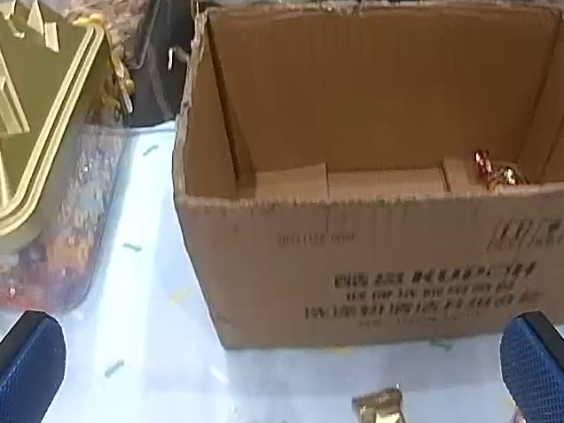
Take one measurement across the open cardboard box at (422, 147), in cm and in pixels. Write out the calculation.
Real span ≈ 20.2 cm
Edges: (415, 2), (432, 339)
Apparent span = √((432 − 415)² + (339 − 2)²) = 337 px
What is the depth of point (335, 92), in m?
0.356
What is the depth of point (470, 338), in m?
0.321
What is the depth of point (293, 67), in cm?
34.1
